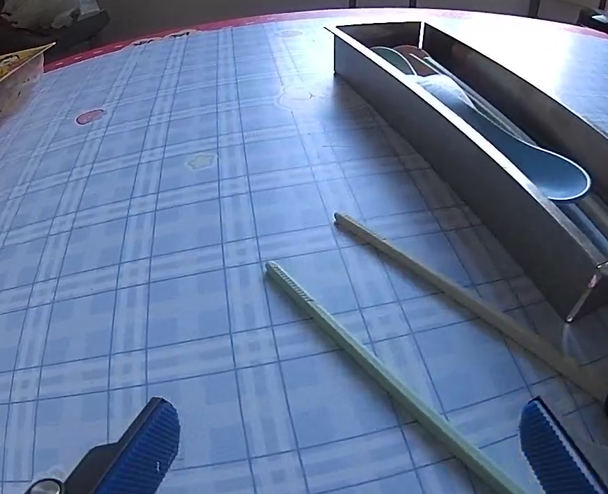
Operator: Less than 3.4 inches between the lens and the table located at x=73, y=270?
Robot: No
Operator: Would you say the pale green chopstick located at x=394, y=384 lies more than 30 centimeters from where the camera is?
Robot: No
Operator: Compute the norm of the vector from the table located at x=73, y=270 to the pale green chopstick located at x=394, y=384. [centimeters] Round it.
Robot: 16 centimeters
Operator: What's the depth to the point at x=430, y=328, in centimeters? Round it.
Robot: 16 centimeters
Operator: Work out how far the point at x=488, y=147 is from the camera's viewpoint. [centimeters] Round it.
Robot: 18 centimeters
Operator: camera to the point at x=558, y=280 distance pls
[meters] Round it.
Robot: 0.15 meters
